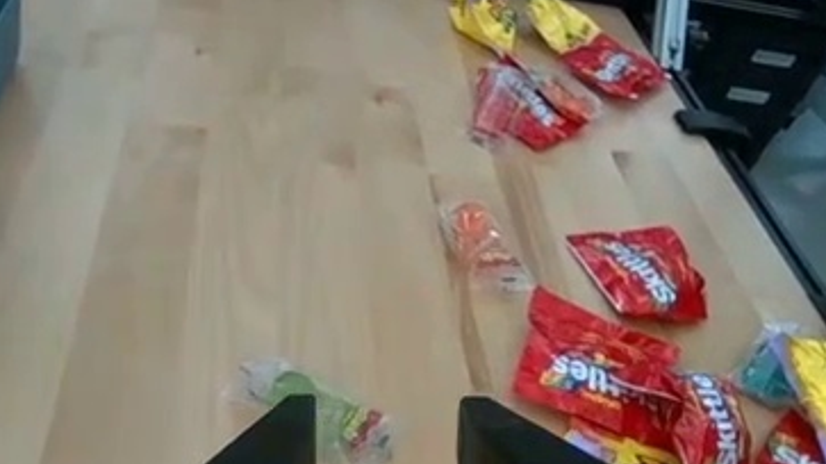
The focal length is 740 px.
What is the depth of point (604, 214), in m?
0.47
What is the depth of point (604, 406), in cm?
34.3
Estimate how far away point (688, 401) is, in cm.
33.1
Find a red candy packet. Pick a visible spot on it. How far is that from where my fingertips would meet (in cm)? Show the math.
Where the fingertips would meet: pixel (401, 426), depth ~ 11.0 cm
Red candy packet: pixel (633, 260), depth ~ 42.4 cm
Forward = object depth - fingertip depth = 42.4 - 11.0 = 31.4 cm
Right of the fingertips ~ 16.3 cm
Down from the fingertips ~ -4.1 cm
Total distance = sqrt(forward**2 + right**2 + down**2) = sqrt(31.4**2 + 16.3**2 + (-4.1)**2) = 35.6 cm
